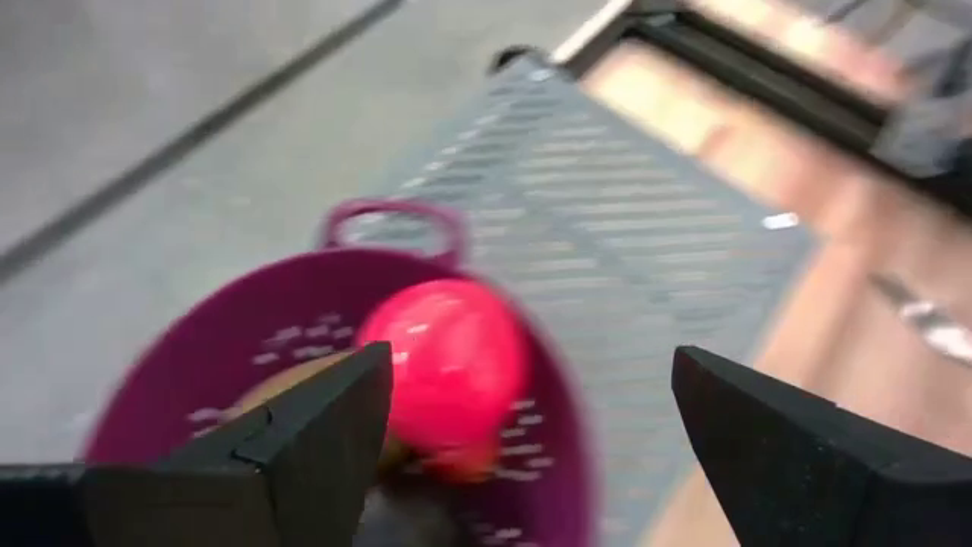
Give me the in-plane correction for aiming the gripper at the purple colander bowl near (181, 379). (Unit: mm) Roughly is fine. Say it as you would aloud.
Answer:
one hundred fifteen millimetres to the left, thirty-three millimetres down
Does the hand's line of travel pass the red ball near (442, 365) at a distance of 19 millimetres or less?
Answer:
no
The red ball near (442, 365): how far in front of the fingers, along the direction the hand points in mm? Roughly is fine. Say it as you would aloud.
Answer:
thirty-one millimetres
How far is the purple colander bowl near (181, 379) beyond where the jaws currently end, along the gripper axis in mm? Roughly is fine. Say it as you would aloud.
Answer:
forty-seven millimetres
